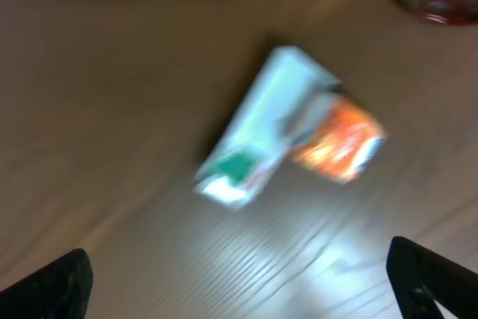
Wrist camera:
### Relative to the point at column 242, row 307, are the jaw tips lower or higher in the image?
Higher.

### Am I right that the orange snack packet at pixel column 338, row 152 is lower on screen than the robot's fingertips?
No.

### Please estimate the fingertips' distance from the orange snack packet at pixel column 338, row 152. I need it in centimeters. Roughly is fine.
~18cm.

